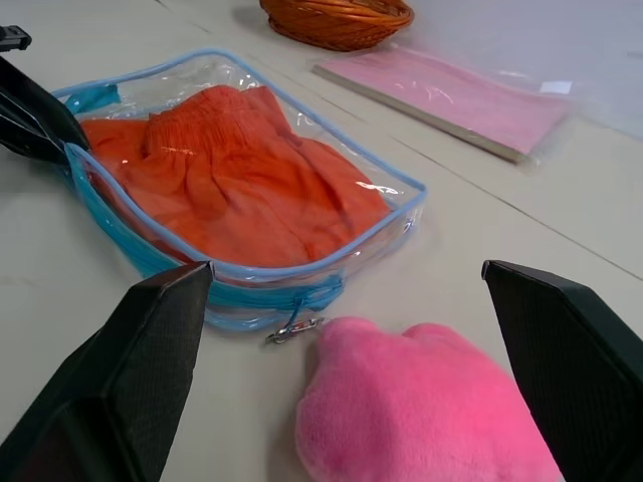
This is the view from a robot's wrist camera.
Prompt: How far is the point at column 276, row 232 from me, looking through this camera? Use m. Format: JSON
Response: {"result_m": 0.231}

Prompt: Does the gap between the lens and the point at column 131, row 373 exceed 0.1 metres? Format: JSON
Response: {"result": false}

Prompt: If I'm looking through this camera, how far away is the point at column 322, row 152? Use m. Format: JSON
Response: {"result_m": 0.301}

Prompt: the point at column 351, row 64 or the point at column 466, row 447 nearer to camera
Format: JSON
Response: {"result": "point at column 466, row 447"}

Prompt: In this photo, does the point at column 417, row 249 lie less than 0.4 metres from the point the shot was taken from? Format: JSON
Response: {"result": true}

Prompt: What's the 3D distance the point at column 322, row 152 to the point at column 131, row 373? Use m. Format: JSON
Response: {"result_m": 0.258}

Prompt: Could you estimate how far the point at column 181, row 152 is from the camera? Use m. Format: JSON
Response: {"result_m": 0.268}

